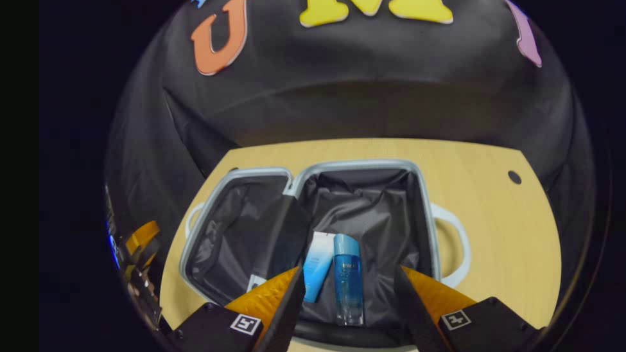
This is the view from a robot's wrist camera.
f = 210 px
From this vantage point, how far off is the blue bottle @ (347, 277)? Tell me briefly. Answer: Roughly 23.4 centimetres from the viewpoint.
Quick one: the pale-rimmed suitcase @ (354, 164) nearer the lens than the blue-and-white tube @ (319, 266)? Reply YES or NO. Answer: NO
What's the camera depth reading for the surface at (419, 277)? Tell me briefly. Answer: That's 10.2 centimetres.
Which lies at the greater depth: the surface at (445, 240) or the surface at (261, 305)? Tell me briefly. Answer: The more distant is the surface at (445, 240).
